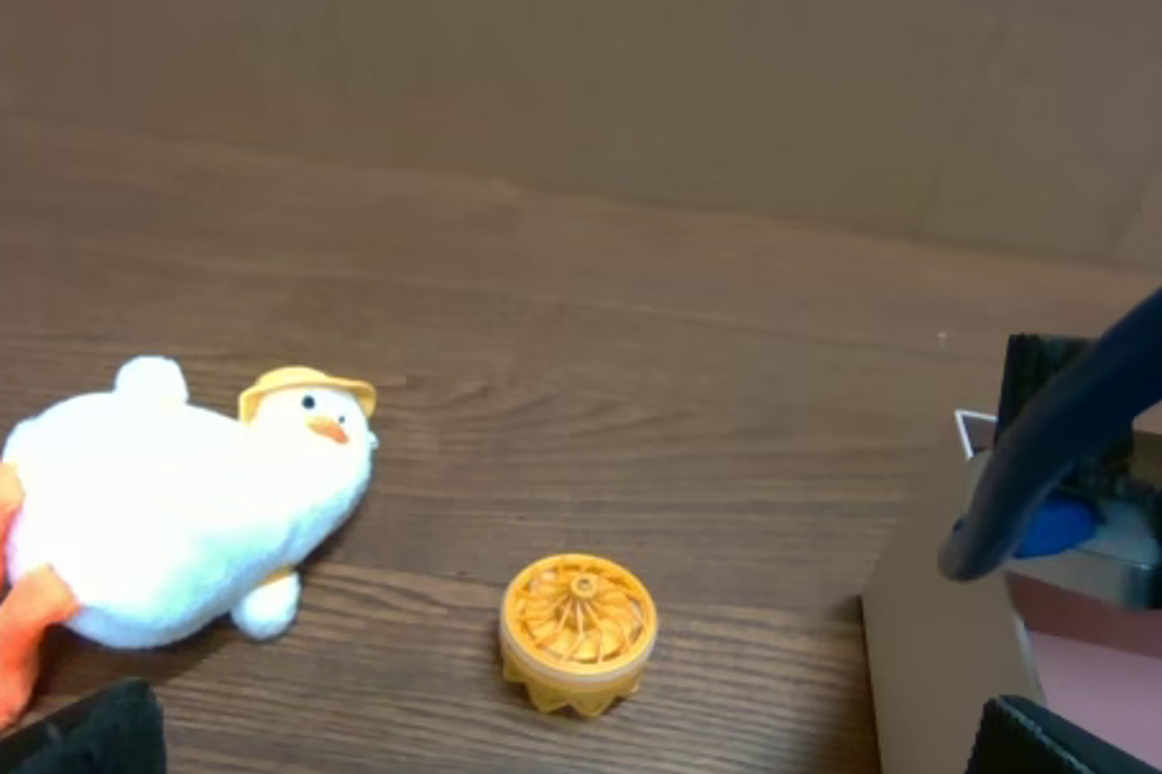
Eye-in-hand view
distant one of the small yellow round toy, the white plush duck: the small yellow round toy
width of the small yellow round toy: 5.0 centimeters
